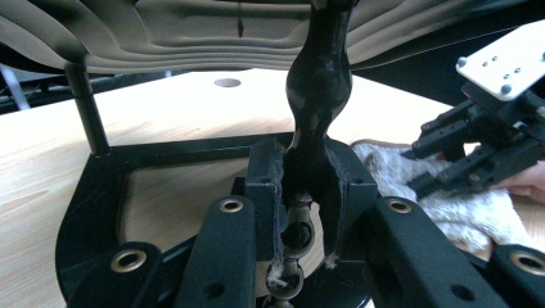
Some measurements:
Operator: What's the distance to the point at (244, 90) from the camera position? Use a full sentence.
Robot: The camera is separated from the point at (244, 90) by 0.492 meters.
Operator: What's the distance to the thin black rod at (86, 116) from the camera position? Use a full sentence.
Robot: The camera is separated from the thin black rod at (86, 116) by 0.256 meters.
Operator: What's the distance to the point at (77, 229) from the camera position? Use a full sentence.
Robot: The camera is separated from the point at (77, 229) by 0.211 meters.
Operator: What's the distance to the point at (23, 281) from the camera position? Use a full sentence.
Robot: The camera is separated from the point at (23, 281) by 0.187 meters.
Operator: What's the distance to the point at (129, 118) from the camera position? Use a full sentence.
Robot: The camera is separated from the point at (129, 118) by 0.377 meters.
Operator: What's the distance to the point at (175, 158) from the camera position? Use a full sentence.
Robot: The camera is separated from the point at (175, 158) by 0.302 meters.
